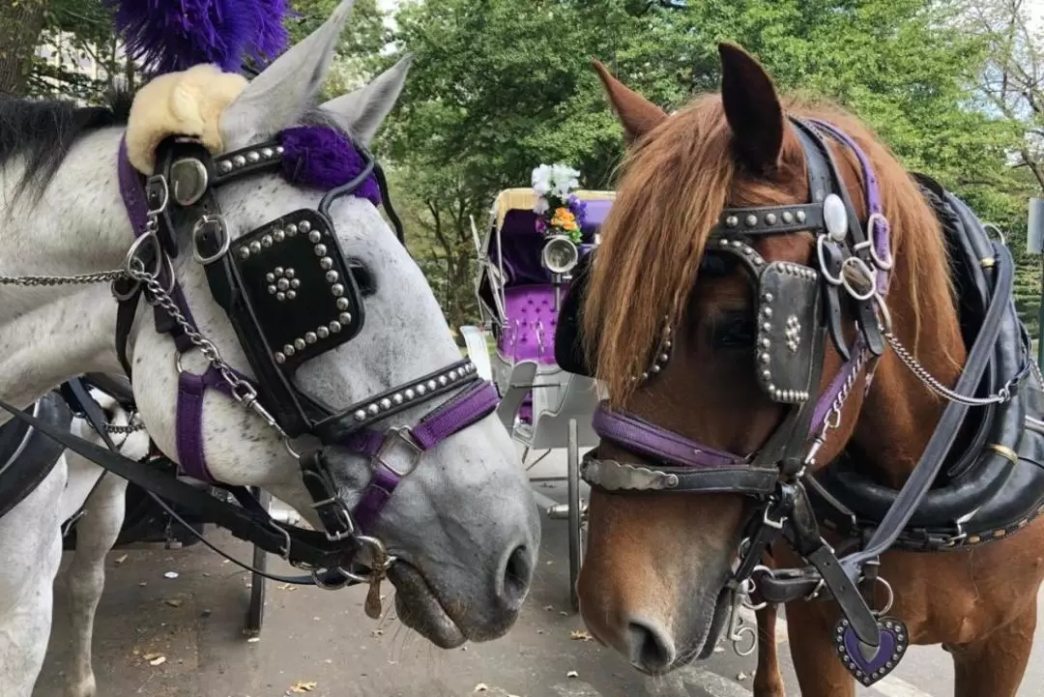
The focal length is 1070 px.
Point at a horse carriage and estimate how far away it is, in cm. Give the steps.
Position in the image: (530, 335)
Edges: (520, 188), (576, 607)
Span in the image = √((576 - 520)² + (607 - 188)²) = 423 px
True span ≈ 178.1 cm
Depth = focal length · true span / span in the image = 1070 · 178.1 / 423 = 450.5 cm
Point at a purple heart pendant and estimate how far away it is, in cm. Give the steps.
Position in the image: (869, 654)
Edges: (838, 656), (909, 642)
Span in the image = √((909 - 838)² + (656 - 642)²) = 72 px
True span ≈ 11.7 cm
Depth = focal length · true span / span in the image = 1070 · 11.7 / 72 = 173.9 cm
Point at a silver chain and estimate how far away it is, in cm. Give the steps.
Position in the image: (941, 386)
Edges: (884, 337), (1001, 403)
Span in the image = √((1001 - 884)² + (403 - 337)²) = 134 px
True span ≈ 20.8 cm
Depth = focal length · true span / span in the image = 1070 · 20.8 / 134 = 166.1 cm
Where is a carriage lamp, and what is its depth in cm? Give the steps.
Position in the image: (560, 262)
Edges: (557, 311), (561, 235)
Span in the image = √((561 - 557)² + (311 - 235)²) = 76 px
True span ≈ 29.2 cm
Depth = focal length · true span / span in the image = 1070 · 29.2 / 76 = 411.1 cm
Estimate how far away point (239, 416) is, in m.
1.428
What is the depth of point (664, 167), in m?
1.522
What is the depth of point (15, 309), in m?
1.539
